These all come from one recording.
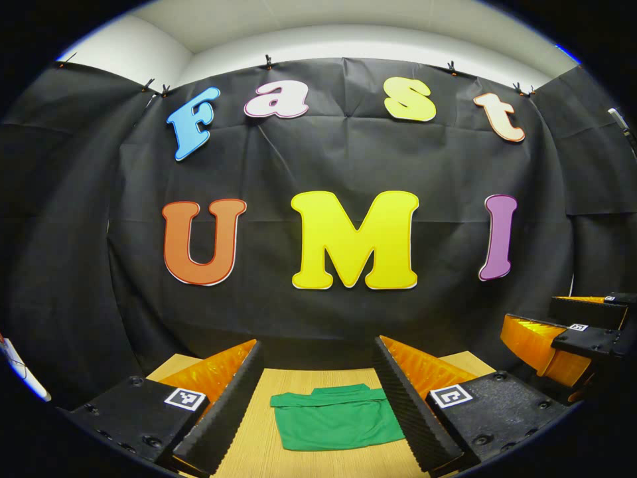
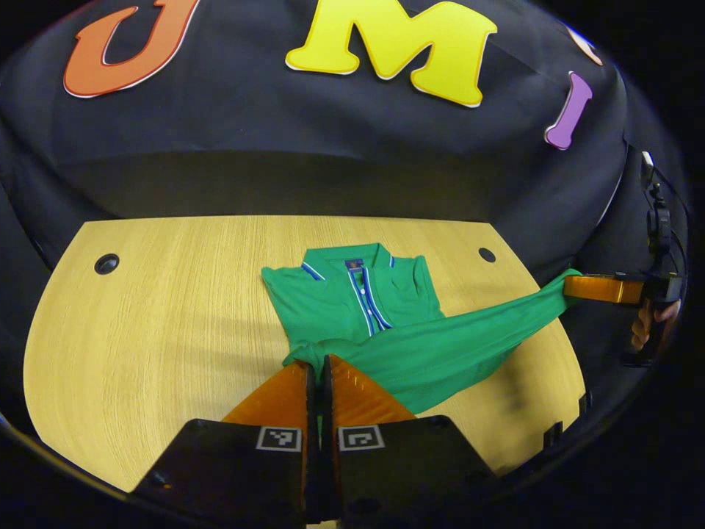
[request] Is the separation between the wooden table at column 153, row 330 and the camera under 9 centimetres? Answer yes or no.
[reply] no
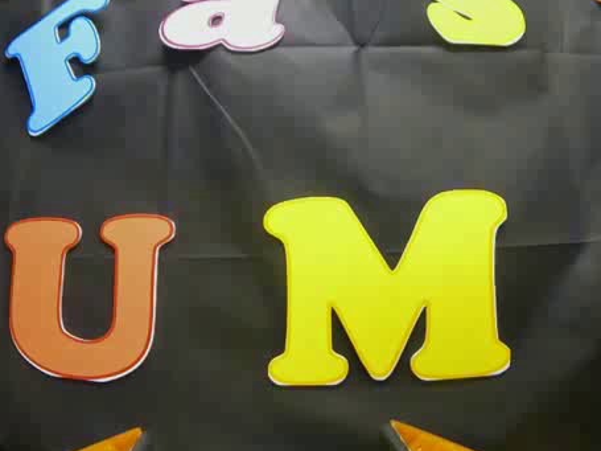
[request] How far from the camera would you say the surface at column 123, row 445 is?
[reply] 12 centimetres
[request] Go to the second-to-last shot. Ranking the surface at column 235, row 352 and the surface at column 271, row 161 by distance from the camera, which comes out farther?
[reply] the surface at column 271, row 161
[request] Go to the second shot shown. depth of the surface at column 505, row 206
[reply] 48 centimetres
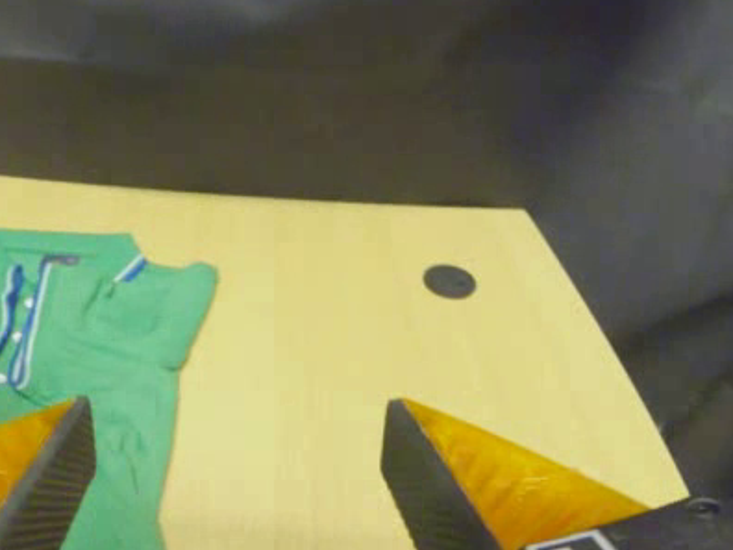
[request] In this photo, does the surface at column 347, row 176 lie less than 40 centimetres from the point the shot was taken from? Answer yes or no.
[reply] no
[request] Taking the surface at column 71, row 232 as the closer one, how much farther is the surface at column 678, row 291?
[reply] 13 centimetres
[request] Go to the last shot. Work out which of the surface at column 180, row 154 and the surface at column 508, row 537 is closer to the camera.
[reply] the surface at column 508, row 537
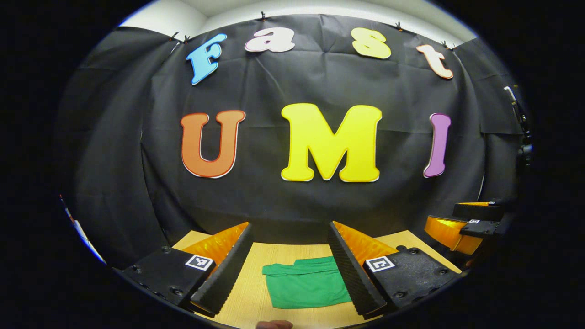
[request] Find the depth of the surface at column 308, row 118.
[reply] 38 centimetres
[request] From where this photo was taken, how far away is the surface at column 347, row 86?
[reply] 36 centimetres
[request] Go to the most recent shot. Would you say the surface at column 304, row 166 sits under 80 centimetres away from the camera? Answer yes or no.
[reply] yes
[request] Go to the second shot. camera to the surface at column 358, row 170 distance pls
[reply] 35 centimetres
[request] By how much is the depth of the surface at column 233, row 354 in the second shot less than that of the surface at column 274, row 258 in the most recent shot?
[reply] 18 centimetres
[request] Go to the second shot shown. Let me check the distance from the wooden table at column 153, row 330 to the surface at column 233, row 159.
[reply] 30 centimetres
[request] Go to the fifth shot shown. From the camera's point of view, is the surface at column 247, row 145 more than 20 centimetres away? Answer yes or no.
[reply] yes
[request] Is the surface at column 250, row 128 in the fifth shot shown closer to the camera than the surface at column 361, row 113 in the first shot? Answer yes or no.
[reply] yes
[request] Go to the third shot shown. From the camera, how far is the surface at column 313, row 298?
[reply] 53 centimetres
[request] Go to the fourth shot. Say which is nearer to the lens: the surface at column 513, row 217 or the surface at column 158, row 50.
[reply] the surface at column 158, row 50
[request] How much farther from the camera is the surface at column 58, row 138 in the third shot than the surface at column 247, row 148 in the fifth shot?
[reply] 15 centimetres
